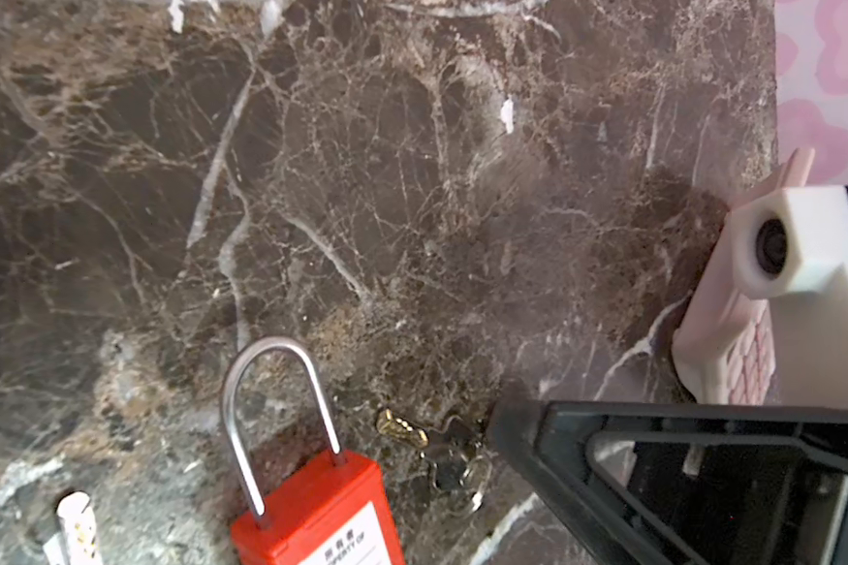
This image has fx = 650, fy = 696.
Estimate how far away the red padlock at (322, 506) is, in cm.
16.7
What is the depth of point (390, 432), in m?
0.208
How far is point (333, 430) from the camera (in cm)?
17.9
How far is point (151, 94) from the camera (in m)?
0.149
